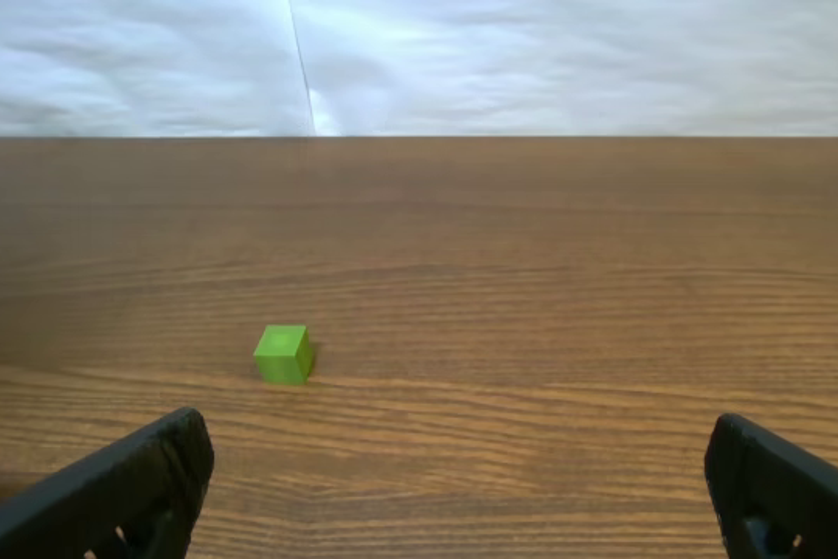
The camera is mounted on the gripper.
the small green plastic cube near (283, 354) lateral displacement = 0.11 m to the left
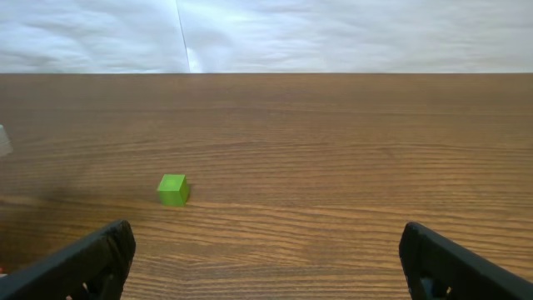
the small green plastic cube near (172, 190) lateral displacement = 0.11 m to the left
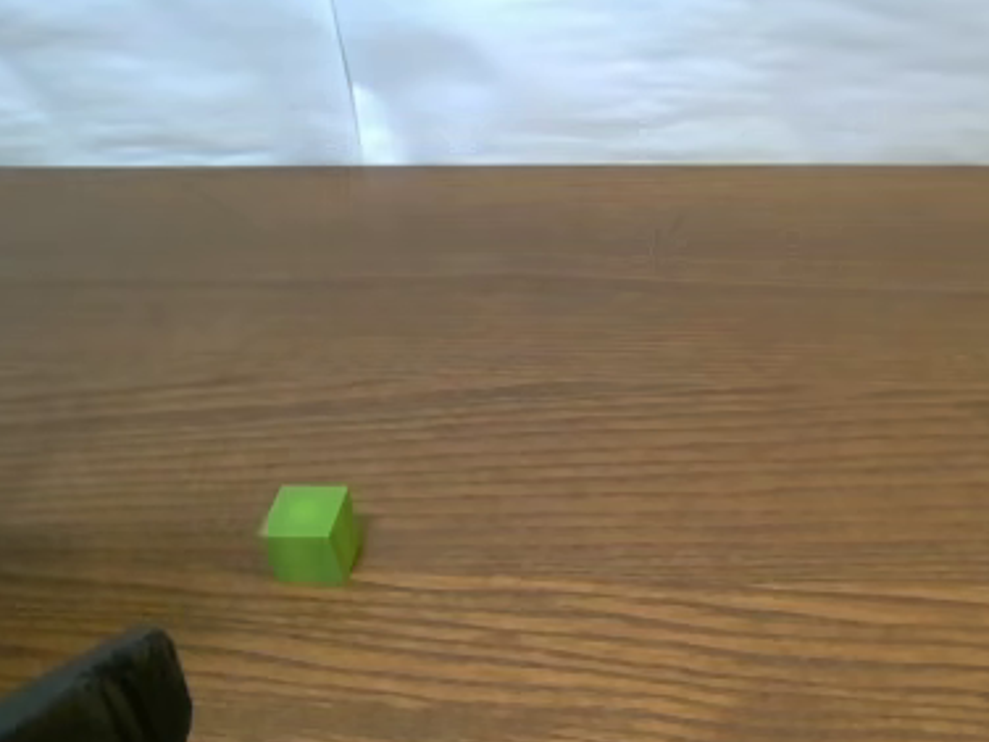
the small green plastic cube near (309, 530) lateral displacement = 0.11 m to the left
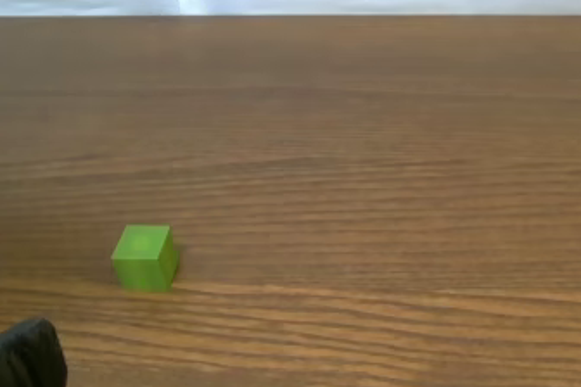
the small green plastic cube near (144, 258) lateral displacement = 0.11 m to the left
